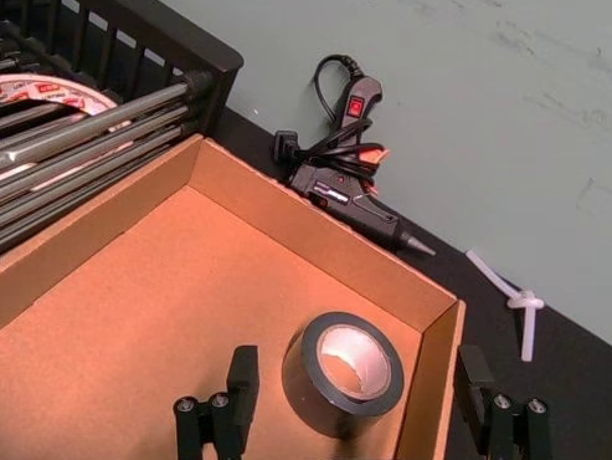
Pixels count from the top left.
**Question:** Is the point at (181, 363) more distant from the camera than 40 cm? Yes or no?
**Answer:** no

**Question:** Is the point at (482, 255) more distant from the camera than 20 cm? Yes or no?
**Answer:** yes

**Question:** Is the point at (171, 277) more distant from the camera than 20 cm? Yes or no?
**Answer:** yes

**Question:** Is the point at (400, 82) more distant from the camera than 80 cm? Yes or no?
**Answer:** no

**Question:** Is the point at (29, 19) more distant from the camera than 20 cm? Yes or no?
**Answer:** yes

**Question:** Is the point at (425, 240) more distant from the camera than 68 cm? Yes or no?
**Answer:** no

